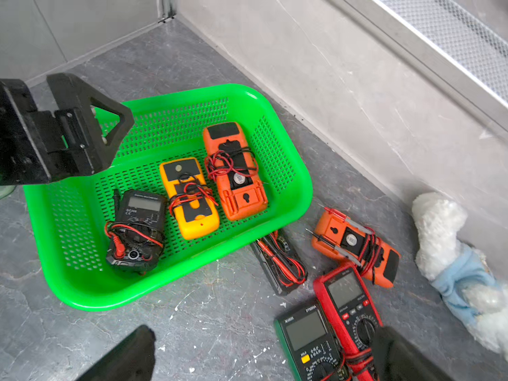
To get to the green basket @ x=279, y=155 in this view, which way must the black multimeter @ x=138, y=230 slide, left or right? right
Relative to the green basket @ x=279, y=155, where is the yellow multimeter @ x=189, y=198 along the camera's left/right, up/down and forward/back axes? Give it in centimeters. 15 to the left, then 8 down, then 5 back
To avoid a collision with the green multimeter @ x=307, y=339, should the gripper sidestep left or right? left
